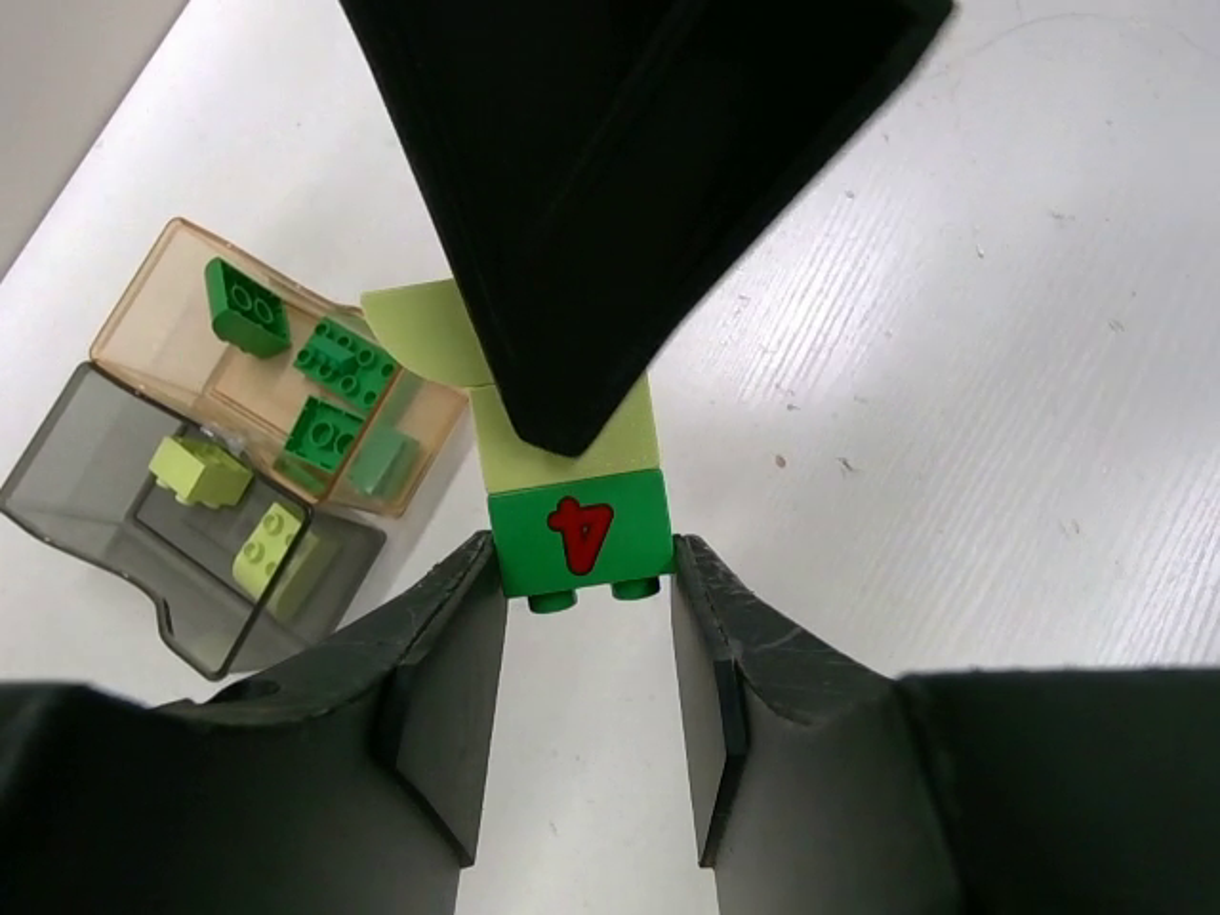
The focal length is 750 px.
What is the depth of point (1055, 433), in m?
0.29
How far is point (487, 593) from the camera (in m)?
0.13
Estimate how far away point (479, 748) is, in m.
0.12
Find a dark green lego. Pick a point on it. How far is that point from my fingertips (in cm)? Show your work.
Where the fingertips would meet: at (586, 549), depth ≈ 14.9 cm
Dark green lego: at (248, 313), depth ≈ 37.9 cm
Ahead = object depth − fingertip depth = 37.9 − 14.9 = 23.0 cm
Right of the fingertips ≈ -18.2 cm
Down from the fingertips ≈ -9.5 cm
Distance = √(ahead² + right² + down²) = √(23.0² + (-18.2)² + (-9.5)²) = 30.8 cm
